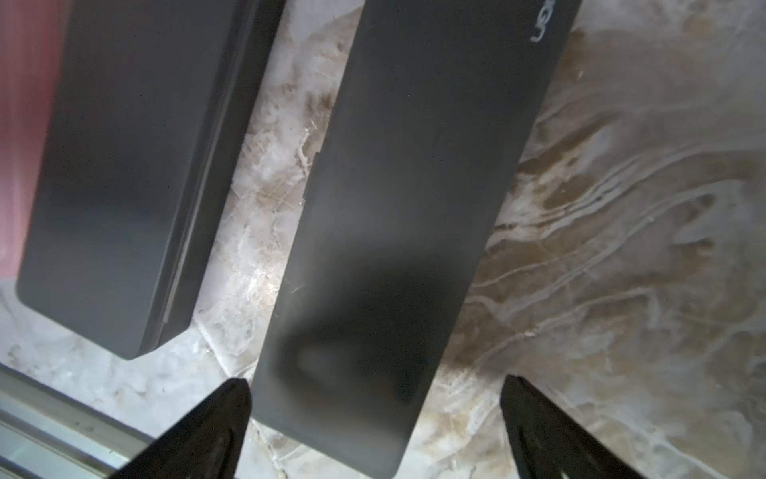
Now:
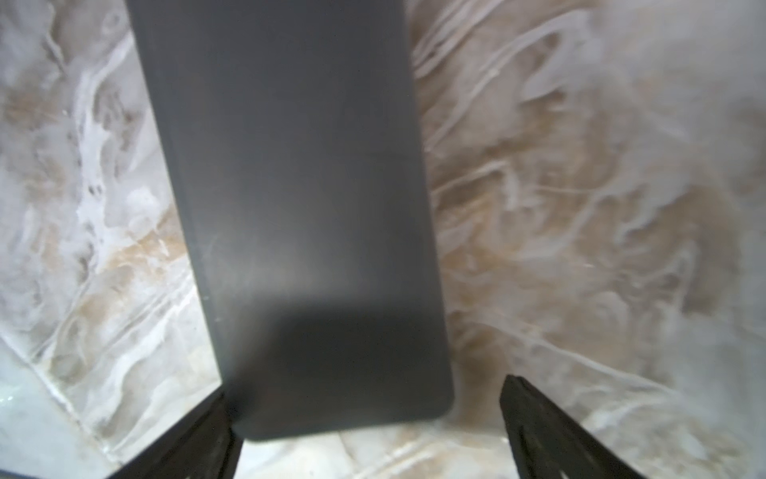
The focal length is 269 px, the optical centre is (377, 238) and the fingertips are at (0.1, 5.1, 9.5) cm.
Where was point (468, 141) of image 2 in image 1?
[621, 268]
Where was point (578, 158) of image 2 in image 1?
[719, 296]
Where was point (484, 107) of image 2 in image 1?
[639, 244]
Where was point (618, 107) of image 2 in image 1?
[761, 261]
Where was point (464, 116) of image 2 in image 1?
[620, 248]
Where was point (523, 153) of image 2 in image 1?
[669, 284]
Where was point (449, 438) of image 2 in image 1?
out of view
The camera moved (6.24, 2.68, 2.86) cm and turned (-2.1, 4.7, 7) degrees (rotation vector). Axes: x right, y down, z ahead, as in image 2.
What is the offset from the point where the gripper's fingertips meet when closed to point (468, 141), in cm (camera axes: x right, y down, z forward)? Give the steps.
Match in image 1: (621, 268)
Lens distortion: small
With the camera's turn undone = (621, 268) rotated by (2.1, -4.7, -7) degrees = (584, 230)
Shift in x = 584 − 468 = 116 px
Pixels from centre = 584 − 377 = 207 px
Depth = (focal length × move right − pixels from centre × move ahead) ÷ shift = (269 × 6.24 − 207 × 2.86) ÷ 116 = (1678.56 − 592.02) ÷ 116 = 1086.54 ÷ 116 = 9.4 cm
Right of the camera ≈ 3.2 cm
Down from the camera ≈ -3.2 cm
From the fingertips = (right, down, depth) − fingertips = (3.2, -3.2, 9.4) − (0.1, 5.1, 9.5) = (3.1, -8.3, -0.1) cm
Would closing now pinch that exact spot? no
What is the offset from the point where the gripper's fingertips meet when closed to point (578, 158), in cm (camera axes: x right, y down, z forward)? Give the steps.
Match in image 1: (719, 296)
Lens distortion: small
With the camera's turn undone = (719, 296) rotated by (2.1, -4.7, -7) degrees = (669, 244)
Shift in x = 669 − 578 = 91 px
Pixels from centre = 669 − 377 = 292 px
Depth = (focal length × move right − pixels from centre × move ahead) ÷ shift = (269 × 6.24 − 292 × 2.86) ÷ 91 = (1678.56 − 835.12) ÷ 91 = 843.44 ÷ 91 = 9.3 cm
Right of the camera ≈ 7.0 cm
Down from the camera ≈ -2.6 cm
From the fingertips = (right, down, depth) − fingertips = (7.0, -2.6, 9.3) − (0.1, 5.1, 9.5) = (6.9, -7.7, -0.2) cm
Would closing now pinch that exact spot? no
